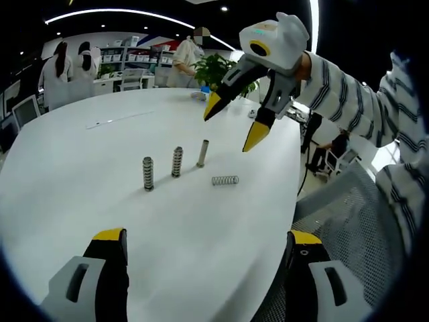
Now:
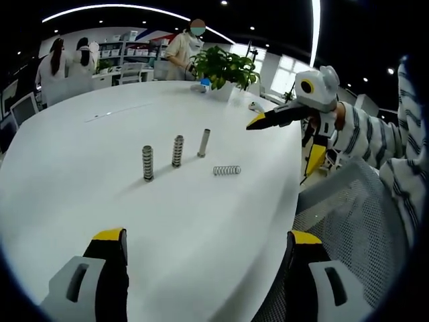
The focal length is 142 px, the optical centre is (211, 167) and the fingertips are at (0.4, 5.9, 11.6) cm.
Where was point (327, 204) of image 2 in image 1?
[326, 210]
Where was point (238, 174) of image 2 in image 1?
[236, 184]
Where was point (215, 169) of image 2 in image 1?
[213, 179]
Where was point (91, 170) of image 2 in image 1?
[92, 178]
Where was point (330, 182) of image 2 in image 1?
[329, 189]
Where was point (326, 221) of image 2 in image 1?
[323, 229]
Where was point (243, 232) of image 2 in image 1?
[241, 240]
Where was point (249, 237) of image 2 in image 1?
[247, 244]
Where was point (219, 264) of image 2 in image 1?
[218, 270]
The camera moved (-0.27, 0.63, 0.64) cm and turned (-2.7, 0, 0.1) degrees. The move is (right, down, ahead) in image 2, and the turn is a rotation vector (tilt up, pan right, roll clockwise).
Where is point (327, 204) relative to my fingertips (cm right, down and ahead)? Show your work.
In image 1: (326, 210)
Lens distortion: too large to triangulate
Depth ~ 20.3 cm
Right of the camera ~ 23.0 cm
Down from the camera ~ 7.5 cm
Offset = (right, down, depth) - fingertips = (23.0, 7.5, 20.3) - (0.4, 5.9, 11.6) = (22.6, 1.6, 8.7) cm
Would closing now pinch that exact spot? no
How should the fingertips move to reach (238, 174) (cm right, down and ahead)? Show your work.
In image 1: (236, 184)
Lens distortion: small
Corrected for the turn = (236, 184) rotated by (2.7, 0, -0.1) degrees = (236, 177)
Shift in y = 177 - 174 = 3 px, too small to triangulate
Depth ~ 27.2 cm
Right of the camera ~ 5.3 cm
Down from the camera ~ 1.5 cm
Offset = (right, down, depth) - fingertips = (5.3, 1.5, 27.2) - (0.4, 5.9, 11.6) = (4.9, -4.4, 15.6) cm
Would closing now pinch that exact spot? no
